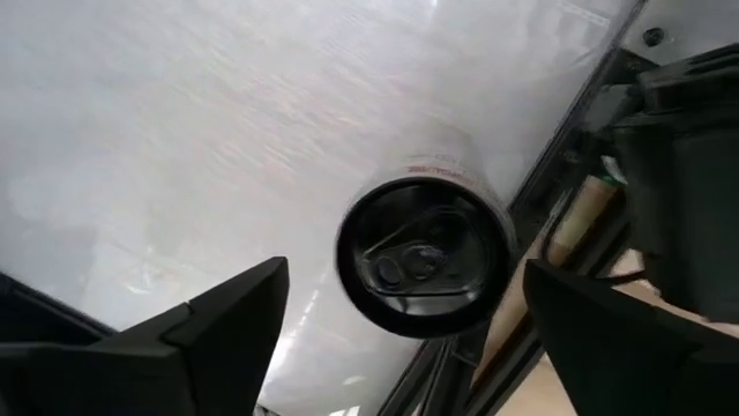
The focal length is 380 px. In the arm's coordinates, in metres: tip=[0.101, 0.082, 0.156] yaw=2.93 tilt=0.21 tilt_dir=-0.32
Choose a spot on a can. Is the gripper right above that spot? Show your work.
Can: pixel (427, 237)
Going straight down, the gripper lands at: (412, 261)
Error right in the picture ≈ 0.005 m
Error up in the picture ≈ 0.007 m
Picture right, in the arm's axes = (cos(yaw), sin(yaw)) = (cos(2.93), sin(2.93)) = (-0.978, 0.210)
Picture up, in the arm's axes = (-sin(yaw), cos(yaw)) = (-0.210, -0.978)
Move = error right * picture right + error up * picture up = 0.005 * (-0.978, 0.210) + 0.007 * (-0.210, -0.978) = (-0.006, -0.006) m
Target = tip + move = (0.101, 0.082) + (-0.006, -0.006) = (0.095, 0.076) m
Distance to move = sqrt((-0.006)^2 + (-0.006)^2) = 0.008 m
Lined up (within 0.02 m)? 0.008 < 0.02, so yes
